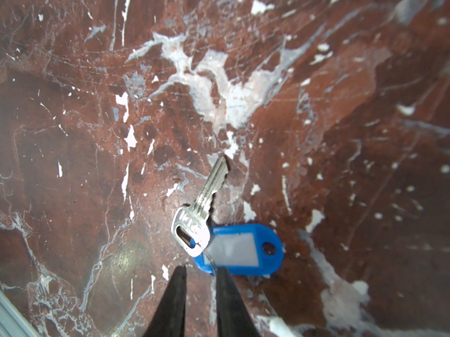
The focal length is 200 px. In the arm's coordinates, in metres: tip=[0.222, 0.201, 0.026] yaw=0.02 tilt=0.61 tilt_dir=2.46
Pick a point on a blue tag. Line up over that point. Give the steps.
Blue tag: pixel (241, 249)
Where the gripper would land: (208, 259)
Error right in the image ≈ 0.017 m
Error up in the image ≈ 0.009 m
Image right, in the arm's axes = (cos(yaw), sin(yaw)) = (cos(0.02), sin(0.02)) = (1.000, 0.020)
Image up, in the arm's axes = (-sin(yaw), cos(yaw)) = (-0.020, 1.000)
Move = error right * image right + error up * image up = 0.017 * (1.000, 0.020) + 0.009 * (-0.020, 1.000) = (0.017, 0.009) m
New position = tip + move = (0.222, 0.201) + (0.017, 0.009) = (0.239, 0.210) m
Length of the move = sqrt(0.017^2 + 0.009^2) = 0.019 m
Already lined up (within 0.02 m)? 0.019 < 0.02, so yes
